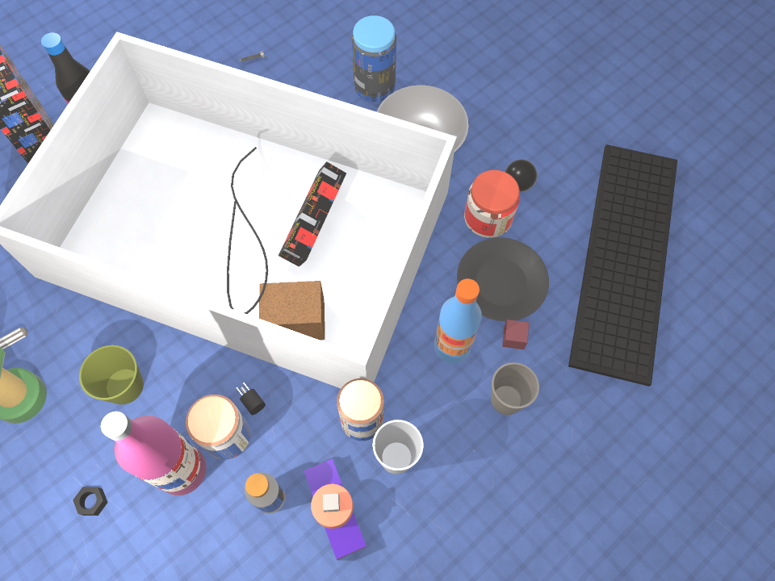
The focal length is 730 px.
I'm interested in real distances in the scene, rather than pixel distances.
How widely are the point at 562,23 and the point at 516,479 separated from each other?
2.977 feet

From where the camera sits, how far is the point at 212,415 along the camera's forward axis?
102.1cm

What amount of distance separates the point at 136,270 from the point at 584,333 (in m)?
0.750

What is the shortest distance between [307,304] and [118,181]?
45.3cm

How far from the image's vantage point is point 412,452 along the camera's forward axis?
3.574 feet

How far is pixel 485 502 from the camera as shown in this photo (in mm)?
1084

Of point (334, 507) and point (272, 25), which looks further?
point (272, 25)

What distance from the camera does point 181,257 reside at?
4.062 ft

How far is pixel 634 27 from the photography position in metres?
1.452

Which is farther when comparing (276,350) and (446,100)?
(446,100)

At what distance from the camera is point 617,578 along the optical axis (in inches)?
41.07

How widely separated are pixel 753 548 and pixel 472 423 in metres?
0.442

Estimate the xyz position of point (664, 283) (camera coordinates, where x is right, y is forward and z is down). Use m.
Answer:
(0.469, 1.229, -0.012)

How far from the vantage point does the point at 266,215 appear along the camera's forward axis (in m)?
1.272

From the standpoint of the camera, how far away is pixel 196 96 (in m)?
1.286

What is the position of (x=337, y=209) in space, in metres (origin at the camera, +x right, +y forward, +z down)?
(-0.089, 1.278, -0.143)

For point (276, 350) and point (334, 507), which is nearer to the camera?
point (334, 507)
